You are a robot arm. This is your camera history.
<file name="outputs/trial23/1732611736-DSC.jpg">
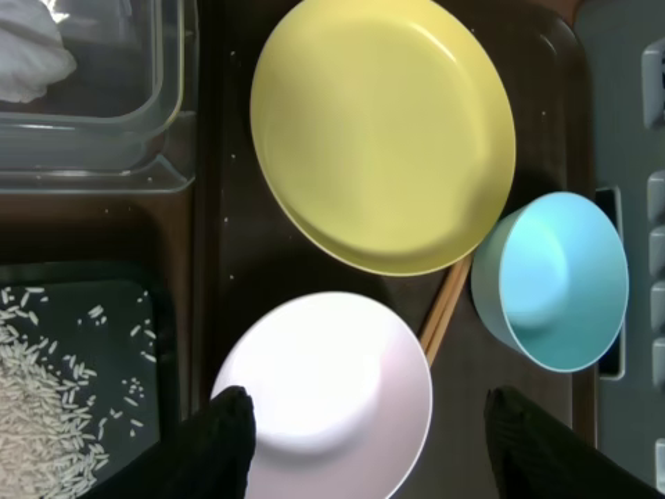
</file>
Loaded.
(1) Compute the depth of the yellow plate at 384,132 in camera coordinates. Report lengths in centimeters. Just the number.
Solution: 29.5
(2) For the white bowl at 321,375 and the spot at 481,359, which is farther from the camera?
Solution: spot at 481,359
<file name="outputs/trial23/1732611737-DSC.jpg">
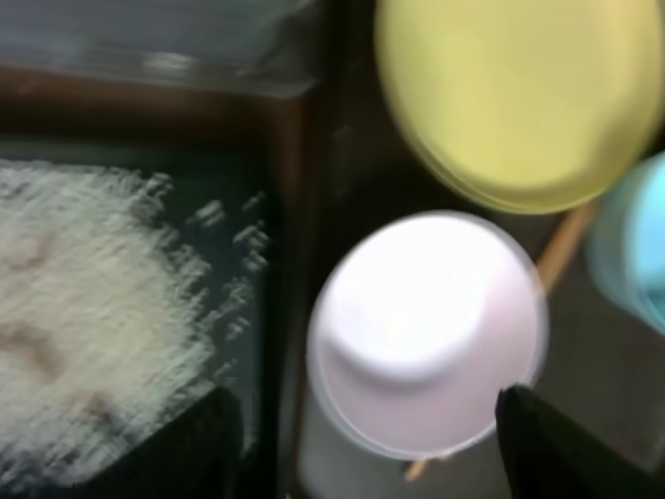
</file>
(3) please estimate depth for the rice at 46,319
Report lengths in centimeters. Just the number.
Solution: 21.9
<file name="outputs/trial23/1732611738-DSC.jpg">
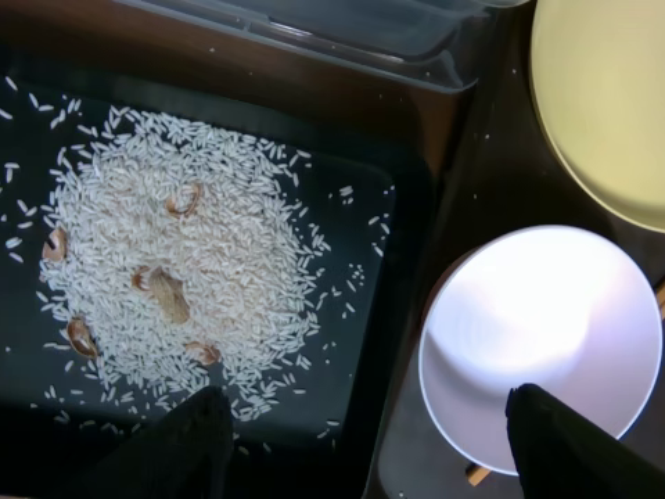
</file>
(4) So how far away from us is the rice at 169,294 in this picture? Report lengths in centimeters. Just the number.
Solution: 23.1
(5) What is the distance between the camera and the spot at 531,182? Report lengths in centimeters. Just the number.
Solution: 23.7
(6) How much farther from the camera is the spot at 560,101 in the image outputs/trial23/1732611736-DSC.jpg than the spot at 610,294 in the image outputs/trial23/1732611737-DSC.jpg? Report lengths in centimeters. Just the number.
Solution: 8.4
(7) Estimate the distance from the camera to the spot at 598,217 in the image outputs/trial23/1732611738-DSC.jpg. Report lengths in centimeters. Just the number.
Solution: 24.2
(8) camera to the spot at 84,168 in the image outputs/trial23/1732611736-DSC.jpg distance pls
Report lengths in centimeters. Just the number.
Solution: 23.6
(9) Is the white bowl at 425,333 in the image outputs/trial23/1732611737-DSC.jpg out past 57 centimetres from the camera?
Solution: No.
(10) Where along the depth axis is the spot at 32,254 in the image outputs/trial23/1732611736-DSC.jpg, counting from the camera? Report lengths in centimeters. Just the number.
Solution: 22.9
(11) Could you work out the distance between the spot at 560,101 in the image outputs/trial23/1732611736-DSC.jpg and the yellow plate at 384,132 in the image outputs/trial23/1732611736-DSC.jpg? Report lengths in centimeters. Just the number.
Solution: 17.0
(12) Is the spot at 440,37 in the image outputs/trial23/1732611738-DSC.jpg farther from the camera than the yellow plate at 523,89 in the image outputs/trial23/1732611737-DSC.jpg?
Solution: No.
